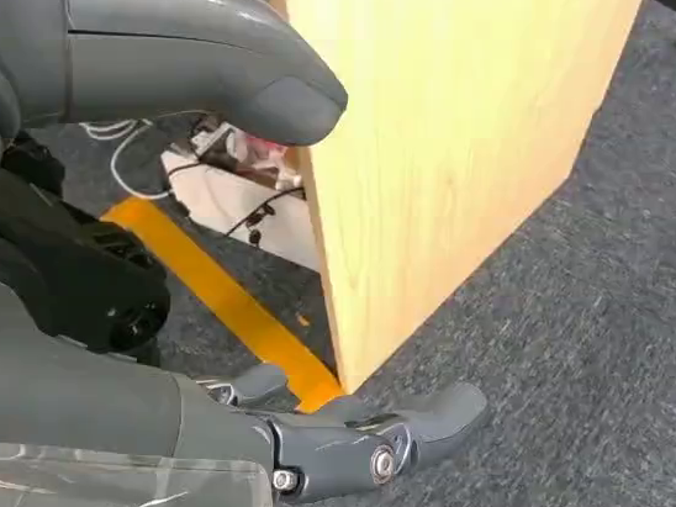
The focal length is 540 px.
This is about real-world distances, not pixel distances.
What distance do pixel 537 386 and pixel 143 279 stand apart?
0.528 meters

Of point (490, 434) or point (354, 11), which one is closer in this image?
point (354, 11)

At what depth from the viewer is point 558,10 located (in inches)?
20.27

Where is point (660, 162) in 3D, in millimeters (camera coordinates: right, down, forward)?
(551, -156, 899)

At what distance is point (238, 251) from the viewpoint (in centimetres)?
83.6

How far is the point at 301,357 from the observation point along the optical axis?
731 mm

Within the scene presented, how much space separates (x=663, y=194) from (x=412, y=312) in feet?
1.629

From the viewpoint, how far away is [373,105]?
15.10 inches

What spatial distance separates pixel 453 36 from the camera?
1.343ft

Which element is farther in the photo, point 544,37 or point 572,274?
point 572,274

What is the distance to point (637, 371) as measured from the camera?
0.686m

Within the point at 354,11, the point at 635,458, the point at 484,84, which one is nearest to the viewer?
the point at 354,11

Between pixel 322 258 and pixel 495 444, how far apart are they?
1.174ft

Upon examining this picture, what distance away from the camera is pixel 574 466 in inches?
24.50

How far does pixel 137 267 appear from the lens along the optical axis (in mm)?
354

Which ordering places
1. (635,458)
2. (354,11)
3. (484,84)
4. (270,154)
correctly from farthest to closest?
(270,154)
(635,458)
(484,84)
(354,11)

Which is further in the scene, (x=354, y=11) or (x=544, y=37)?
(x=544, y=37)

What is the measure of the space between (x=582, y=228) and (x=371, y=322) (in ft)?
1.382

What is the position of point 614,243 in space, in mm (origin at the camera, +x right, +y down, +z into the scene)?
(422, -15, 804)

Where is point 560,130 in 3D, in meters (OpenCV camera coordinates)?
(0.303, -0.168, 0.722)

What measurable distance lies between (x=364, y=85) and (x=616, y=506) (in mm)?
552

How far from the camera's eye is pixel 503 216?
2.460 feet

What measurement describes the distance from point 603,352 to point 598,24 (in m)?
0.412
